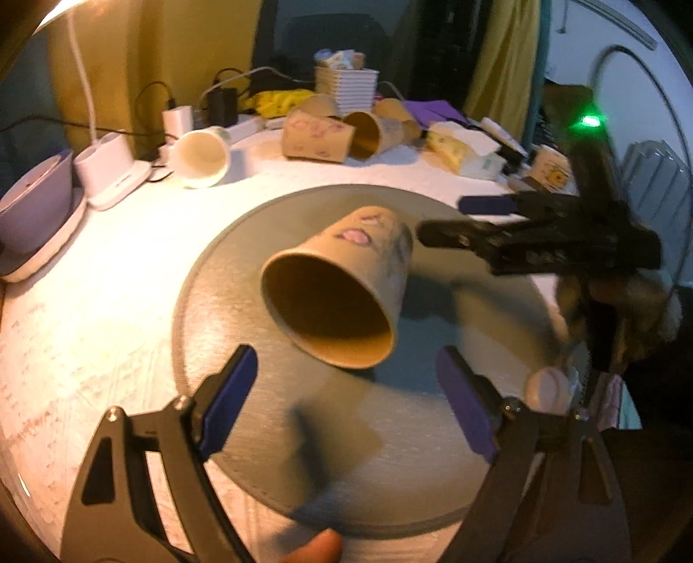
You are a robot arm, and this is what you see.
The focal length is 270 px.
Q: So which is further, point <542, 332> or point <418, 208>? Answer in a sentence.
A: For point <542, 332> versus point <418, 208>, the deeper object is point <418, 208>.
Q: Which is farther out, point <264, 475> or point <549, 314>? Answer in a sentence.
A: Looking at point <264, 475> and point <549, 314>, the one further back is point <549, 314>.
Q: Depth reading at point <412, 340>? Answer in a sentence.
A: Relative to the camera, point <412, 340> sits at a depth of 17 cm.
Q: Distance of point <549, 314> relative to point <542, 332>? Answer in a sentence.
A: Between point <542, 332> and point <549, 314>, the distance is 3 cm.
